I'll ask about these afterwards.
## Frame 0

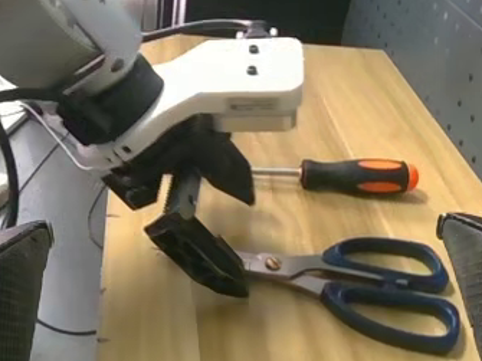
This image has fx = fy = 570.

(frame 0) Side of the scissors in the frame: right.
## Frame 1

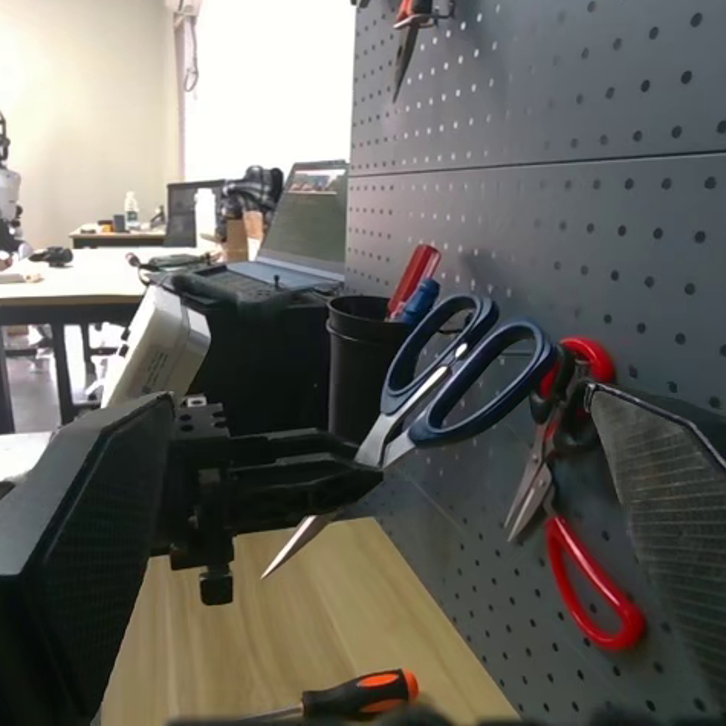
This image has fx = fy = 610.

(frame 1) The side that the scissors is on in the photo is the right.
